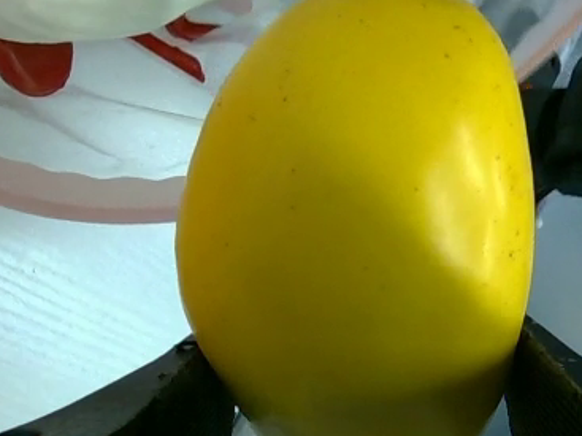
Q1. Width across the yellow fruit, please.
A1. roughly 6.4 centimeters

Q2. Is it the pink zipper or the yellow fruit that's farther from the camera?
A2. the pink zipper

